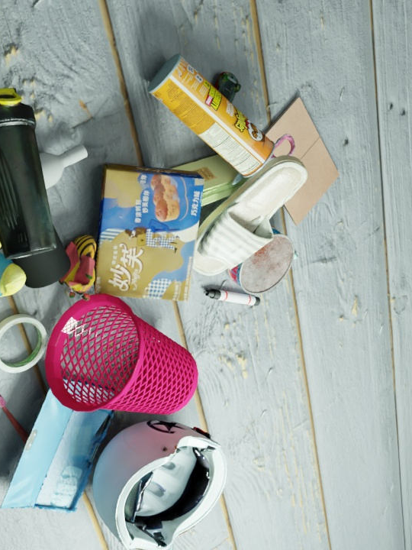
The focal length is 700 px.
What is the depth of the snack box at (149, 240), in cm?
112.0
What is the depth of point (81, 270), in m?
1.076
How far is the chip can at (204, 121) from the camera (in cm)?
112.1
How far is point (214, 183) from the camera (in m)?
1.177
